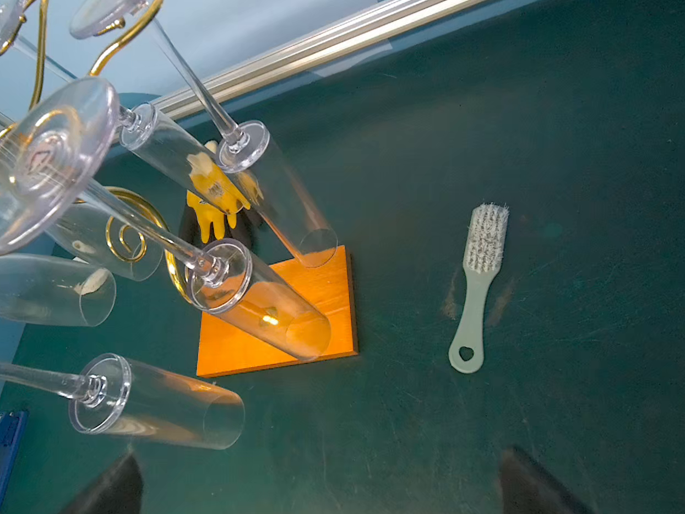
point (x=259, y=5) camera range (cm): 52.0
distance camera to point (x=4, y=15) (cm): 22.7
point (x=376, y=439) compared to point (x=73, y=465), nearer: point (x=376, y=439)
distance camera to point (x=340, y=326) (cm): 40.9
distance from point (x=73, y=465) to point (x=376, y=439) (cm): 45.3
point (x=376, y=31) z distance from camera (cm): 50.1
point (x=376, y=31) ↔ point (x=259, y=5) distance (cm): 17.4
